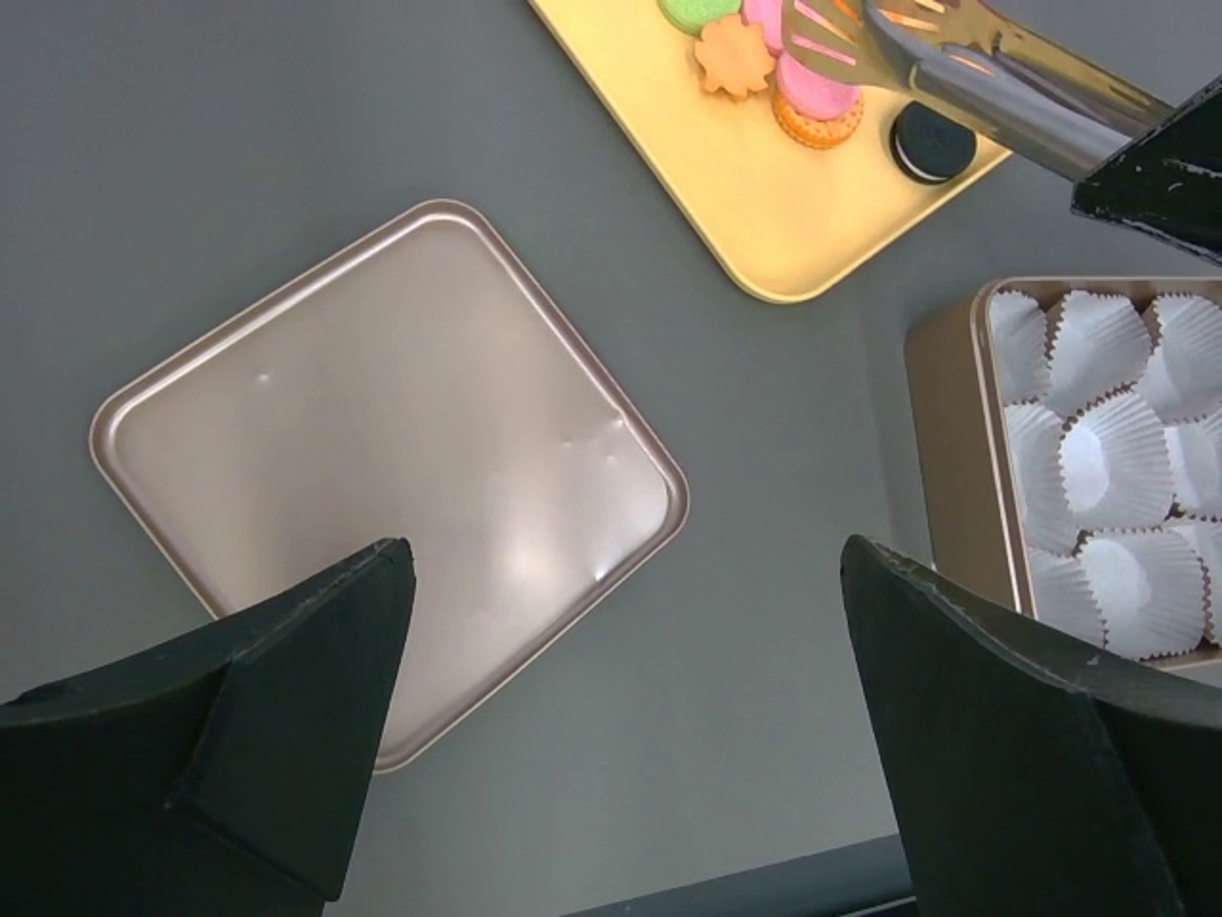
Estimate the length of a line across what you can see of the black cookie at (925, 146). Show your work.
True size ~ 4.4 cm
Opposite edges: (892, 129), (965, 167)
Size in pixels = sqrt((965 - 892)**2 + (167 - 129)**2) = 82 px
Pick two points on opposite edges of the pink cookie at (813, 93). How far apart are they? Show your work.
True size ~ 4.0 cm
Opposite edges: (777, 76), (848, 109)
Size in pixels = sqrt((848 - 777)**2 + (109 - 76)**2) = 78 px
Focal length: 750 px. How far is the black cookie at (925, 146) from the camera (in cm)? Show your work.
Depth = focal length * true size / size in pixels = 750 * 4.4 / 82 = 40.2 cm
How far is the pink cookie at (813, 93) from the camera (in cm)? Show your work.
Depth = focal length * true size / size in pixels = 750 * 4.0 / 78 = 38.5 cm
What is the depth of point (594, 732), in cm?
32.4
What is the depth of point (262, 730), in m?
0.090
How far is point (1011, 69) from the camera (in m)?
0.265
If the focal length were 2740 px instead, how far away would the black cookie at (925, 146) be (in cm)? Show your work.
Depth = focal length * true size / size in pixels = 2740 * 4.4 / 82 = 147.0 cm
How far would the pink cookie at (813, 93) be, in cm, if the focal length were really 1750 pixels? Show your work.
Depth = focal length * true size / size in pixels = 1750 * 4.0 / 78 = 89.7 cm
